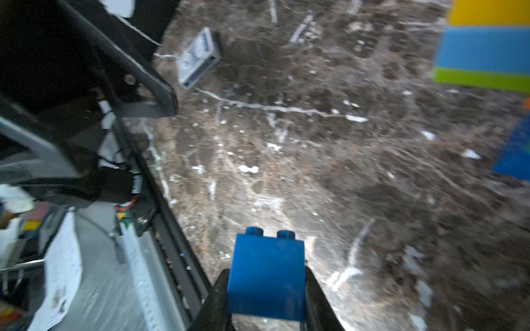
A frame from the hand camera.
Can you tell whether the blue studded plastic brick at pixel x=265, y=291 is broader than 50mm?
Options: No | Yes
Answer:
No
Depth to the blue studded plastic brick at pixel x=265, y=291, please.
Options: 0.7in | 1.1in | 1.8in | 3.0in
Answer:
3.0in
